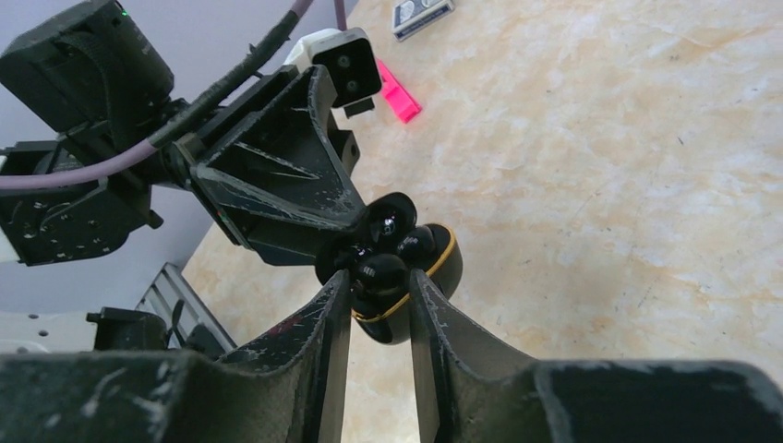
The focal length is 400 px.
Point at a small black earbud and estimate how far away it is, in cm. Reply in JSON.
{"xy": [416, 245], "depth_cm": 16.0}
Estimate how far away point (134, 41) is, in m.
0.217
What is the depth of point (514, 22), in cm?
45.9
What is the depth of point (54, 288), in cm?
59.7
